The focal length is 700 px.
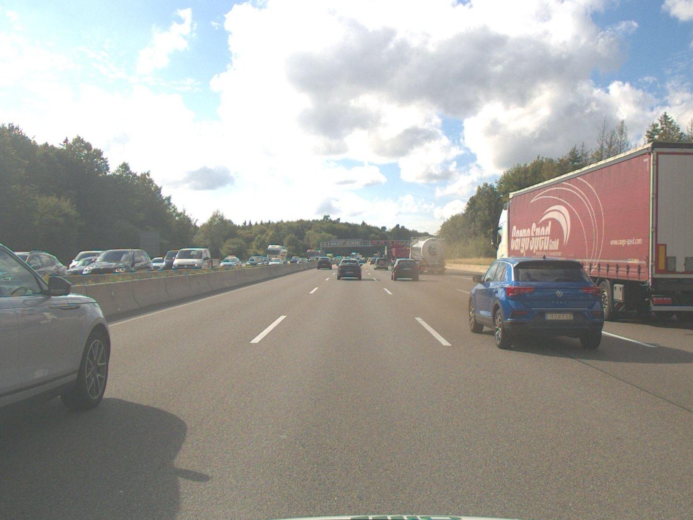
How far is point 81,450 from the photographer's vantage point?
562 cm

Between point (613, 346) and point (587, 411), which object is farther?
point (613, 346)

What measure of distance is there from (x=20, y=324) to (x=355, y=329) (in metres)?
9.79

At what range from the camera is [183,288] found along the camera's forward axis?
25.9 meters

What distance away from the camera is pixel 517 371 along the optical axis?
372 inches

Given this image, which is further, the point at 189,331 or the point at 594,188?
the point at 594,188

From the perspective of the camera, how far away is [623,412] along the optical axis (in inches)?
272

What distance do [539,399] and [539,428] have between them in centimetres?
132

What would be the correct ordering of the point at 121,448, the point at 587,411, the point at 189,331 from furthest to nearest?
the point at 189,331
the point at 587,411
the point at 121,448

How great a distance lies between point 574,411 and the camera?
704 cm

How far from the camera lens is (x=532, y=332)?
33.9ft

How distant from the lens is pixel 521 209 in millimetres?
26696

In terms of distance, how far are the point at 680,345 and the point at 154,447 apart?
33.5ft

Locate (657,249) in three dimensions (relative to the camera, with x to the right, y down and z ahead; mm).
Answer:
(6628, -213, 14681)

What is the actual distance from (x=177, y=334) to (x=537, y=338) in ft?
23.3

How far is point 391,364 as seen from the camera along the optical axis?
10070 millimetres

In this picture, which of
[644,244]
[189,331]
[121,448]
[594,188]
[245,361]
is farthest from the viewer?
[594,188]

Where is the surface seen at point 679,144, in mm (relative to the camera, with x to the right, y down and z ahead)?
(6599, -2175, 13633)

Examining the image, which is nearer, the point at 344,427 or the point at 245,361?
the point at 344,427

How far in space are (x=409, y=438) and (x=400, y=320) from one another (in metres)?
11.2

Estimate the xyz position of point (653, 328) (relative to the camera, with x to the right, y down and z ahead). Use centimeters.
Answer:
(680, 145, 1528)

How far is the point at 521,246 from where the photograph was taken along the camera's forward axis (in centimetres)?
2670

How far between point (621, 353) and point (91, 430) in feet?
25.8
